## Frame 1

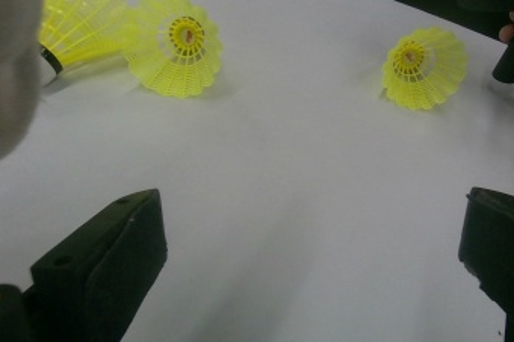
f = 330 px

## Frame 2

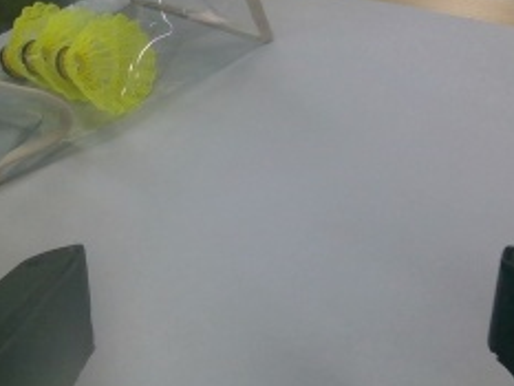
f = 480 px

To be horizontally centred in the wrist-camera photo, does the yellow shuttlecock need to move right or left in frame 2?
right
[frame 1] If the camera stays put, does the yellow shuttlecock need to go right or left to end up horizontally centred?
left
